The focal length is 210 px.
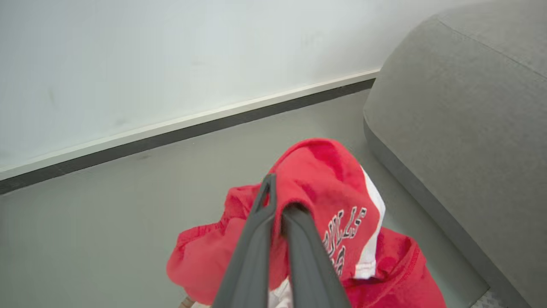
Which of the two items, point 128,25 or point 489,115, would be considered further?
point 128,25

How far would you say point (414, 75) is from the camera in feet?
1.128

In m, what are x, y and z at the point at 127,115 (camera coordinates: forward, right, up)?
(0.478, -0.342, 0.113)

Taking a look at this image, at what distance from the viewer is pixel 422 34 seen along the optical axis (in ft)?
1.093

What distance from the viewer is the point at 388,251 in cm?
24.4

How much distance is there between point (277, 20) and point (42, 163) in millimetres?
637

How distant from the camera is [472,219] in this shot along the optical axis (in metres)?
0.321

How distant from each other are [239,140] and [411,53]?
43.1 centimetres

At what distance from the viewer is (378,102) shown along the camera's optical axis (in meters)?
0.429

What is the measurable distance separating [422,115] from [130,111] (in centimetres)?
59.9

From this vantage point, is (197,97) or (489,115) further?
(197,97)

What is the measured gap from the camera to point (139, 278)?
38.4 centimetres

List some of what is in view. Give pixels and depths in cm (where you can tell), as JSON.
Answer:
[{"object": "red clothing", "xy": [324, 180]}, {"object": "dark skirting strip", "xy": [179, 135], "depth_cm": 57.6}]

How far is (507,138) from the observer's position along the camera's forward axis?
25.1 cm

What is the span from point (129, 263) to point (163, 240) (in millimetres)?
73

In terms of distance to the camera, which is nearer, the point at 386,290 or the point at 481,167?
the point at 386,290

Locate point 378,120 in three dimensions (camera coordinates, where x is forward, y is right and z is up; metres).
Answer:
(0.441, 0.223, 0.091)

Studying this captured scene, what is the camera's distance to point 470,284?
38.2 cm
